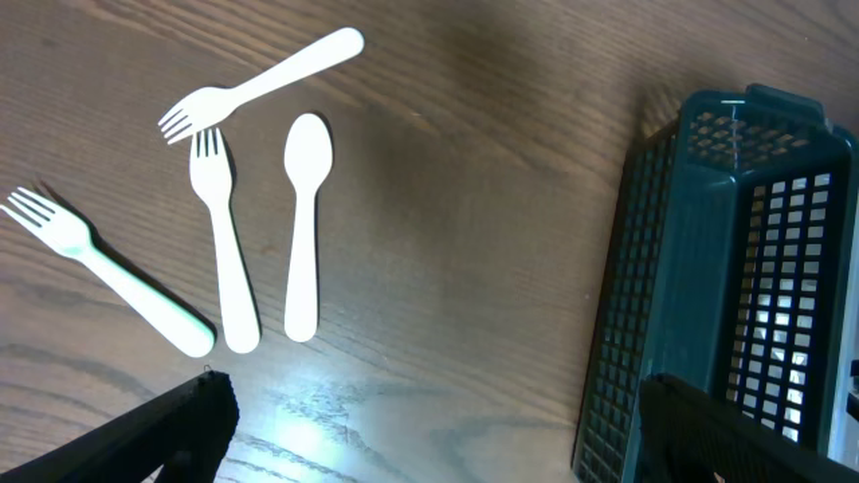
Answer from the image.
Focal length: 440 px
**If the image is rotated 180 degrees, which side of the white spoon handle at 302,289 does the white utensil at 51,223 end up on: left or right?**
right

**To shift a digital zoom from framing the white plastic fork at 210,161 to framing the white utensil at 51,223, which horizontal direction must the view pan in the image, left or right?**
left

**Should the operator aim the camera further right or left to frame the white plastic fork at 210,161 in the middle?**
left

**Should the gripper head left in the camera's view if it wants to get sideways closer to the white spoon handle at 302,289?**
yes

